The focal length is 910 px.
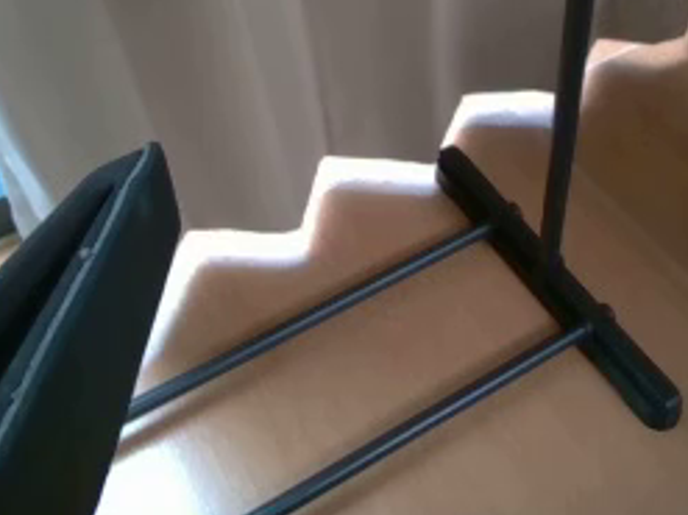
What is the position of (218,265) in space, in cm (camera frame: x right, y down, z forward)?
(-13.8, 0.7, 104.7)

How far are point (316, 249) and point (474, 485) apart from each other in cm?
33.4

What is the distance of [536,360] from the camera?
89.5 cm

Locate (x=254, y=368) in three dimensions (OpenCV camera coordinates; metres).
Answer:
(-0.089, 0.111, 0.949)

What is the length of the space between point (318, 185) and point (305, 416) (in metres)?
0.311

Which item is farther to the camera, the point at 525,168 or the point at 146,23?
the point at 525,168

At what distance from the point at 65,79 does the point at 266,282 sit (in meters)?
0.351

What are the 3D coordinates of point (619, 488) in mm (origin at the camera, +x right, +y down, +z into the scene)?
(250, 210, 821)

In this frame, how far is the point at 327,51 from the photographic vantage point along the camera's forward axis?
0.929m

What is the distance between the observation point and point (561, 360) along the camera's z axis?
91.1 cm

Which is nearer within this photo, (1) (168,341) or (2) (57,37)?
(2) (57,37)

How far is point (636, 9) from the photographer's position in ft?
3.632

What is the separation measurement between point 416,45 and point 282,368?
1.161ft

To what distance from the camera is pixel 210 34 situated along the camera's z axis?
0.777m

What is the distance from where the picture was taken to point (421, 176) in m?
1.095

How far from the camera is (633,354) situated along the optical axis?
86.9cm

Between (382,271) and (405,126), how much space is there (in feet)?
0.538

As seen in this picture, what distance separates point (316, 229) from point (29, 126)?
0.391m

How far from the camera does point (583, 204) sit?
1.040m

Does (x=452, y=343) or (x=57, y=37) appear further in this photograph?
(x=452, y=343)

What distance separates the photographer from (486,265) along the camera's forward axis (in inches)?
39.44
